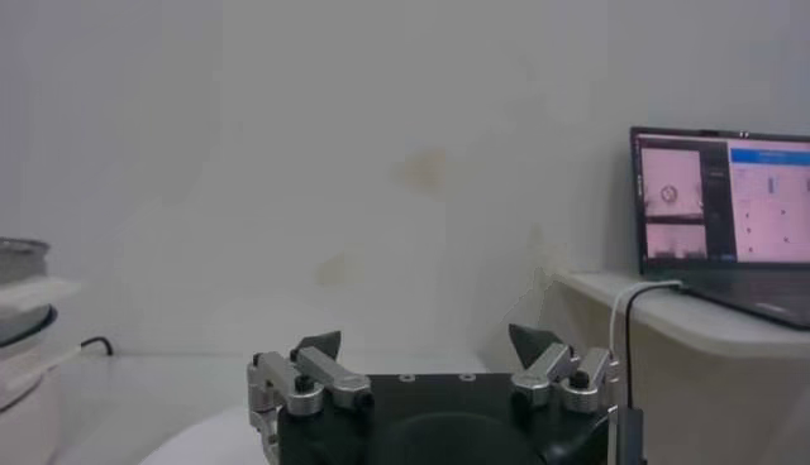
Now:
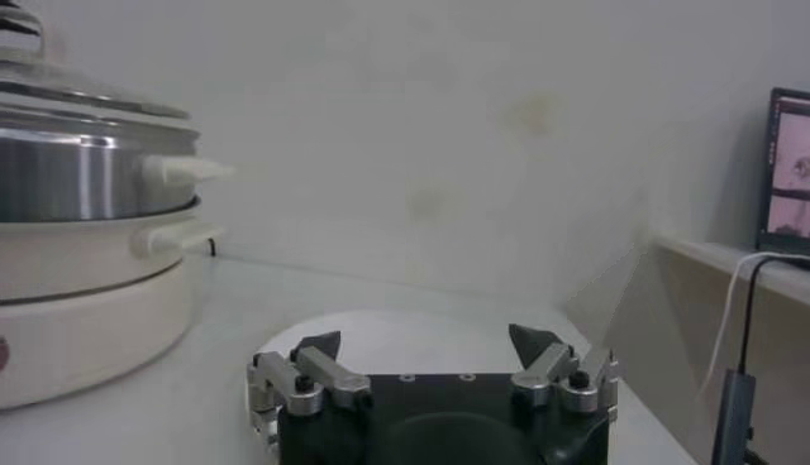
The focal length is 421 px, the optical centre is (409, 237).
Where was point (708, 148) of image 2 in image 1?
[587, 185]
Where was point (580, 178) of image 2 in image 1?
[476, 227]
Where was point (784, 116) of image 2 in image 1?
[644, 151]
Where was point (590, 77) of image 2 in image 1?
[470, 132]
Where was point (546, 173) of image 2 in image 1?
[443, 226]
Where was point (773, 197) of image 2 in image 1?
[648, 225]
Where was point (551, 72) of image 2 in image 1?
[433, 131]
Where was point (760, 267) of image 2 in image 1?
[634, 298]
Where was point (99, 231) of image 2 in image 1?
out of view
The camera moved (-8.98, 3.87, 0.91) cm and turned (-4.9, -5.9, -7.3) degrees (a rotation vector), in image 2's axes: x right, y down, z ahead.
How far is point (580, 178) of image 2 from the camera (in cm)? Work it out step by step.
Match in image 1: (476, 227)
Lens distortion: small
Without the rotation = (476, 227) rotated by (4.9, 5.9, 7.3) degrees = (525, 202)
Shift in x = 525 - 580 = -55 px
Pixels from centre = 525 - 409 = 116 px
Depth = (focal length * move right - pixels from centre * move ahead) / shift = (421 * (-8.98) - 116 * 0.91) / (-55) = (-3780.58 - 105.56) / (-55) = -3886.14 / (-55) = 70.7 cm
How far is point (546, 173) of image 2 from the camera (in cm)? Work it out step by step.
Match in image 1: (443, 226)
Lens distortion: small
Without the rotation = (443, 226) rotated by (4.9, 5.9, 7.3) degrees = (491, 197)
Shift in x = 491 - 546 = -55 px
Pixels from centre = 491 - 409 = 82 px
Depth = (focal length * move right - pixels from centre * move ahead) / shift = (421 * (-8.98) - 82 * 0.91) / (-55) = (-3780.58 - 74.62) / (-55) = -3855.2 / (-55) = 70.1 cm
